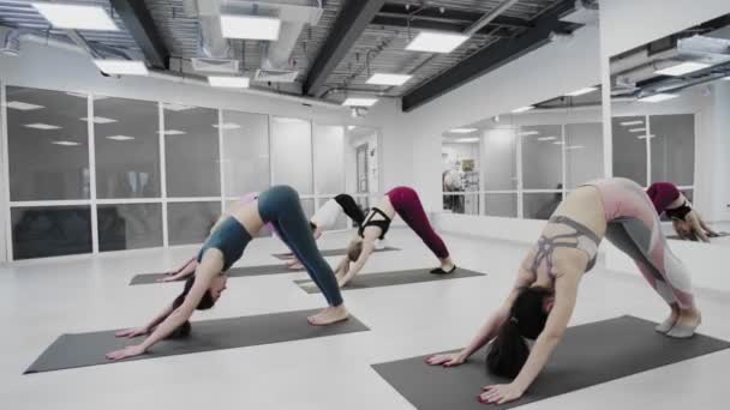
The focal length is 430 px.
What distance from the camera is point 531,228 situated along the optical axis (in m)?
7.77

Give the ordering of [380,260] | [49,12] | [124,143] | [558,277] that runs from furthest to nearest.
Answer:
[124,143]
[380,260]
[49,12]
[558,277]

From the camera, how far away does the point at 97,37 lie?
6.91 m

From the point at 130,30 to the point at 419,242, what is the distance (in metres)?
5.97

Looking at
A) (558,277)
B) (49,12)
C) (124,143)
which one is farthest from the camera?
(124,143)

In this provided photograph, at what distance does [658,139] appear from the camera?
15.8 ft

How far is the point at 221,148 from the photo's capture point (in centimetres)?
927

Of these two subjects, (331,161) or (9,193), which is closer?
(9,193)

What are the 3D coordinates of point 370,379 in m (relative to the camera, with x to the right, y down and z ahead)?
(0.03, 0.94, 2.34)

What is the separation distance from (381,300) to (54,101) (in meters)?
6.85

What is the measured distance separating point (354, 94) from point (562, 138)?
4.61m

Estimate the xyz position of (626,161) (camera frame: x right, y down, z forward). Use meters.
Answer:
(3.02, -0.51, 5.02)

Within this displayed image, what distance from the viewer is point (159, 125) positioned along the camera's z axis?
8.45 metres

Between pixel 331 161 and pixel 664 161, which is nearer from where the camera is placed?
pixel 664 161

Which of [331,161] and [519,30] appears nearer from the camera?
[519,30]

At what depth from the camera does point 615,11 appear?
4.98m

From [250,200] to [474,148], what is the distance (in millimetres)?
7334

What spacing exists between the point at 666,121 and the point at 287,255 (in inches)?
215

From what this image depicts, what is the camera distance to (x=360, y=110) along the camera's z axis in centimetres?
1065

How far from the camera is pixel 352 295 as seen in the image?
4324 mm

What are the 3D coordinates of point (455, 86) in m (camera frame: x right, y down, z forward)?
(1.93, -2.52, 9.24)

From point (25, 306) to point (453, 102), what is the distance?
335 inches

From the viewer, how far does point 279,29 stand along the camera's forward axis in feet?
17.3
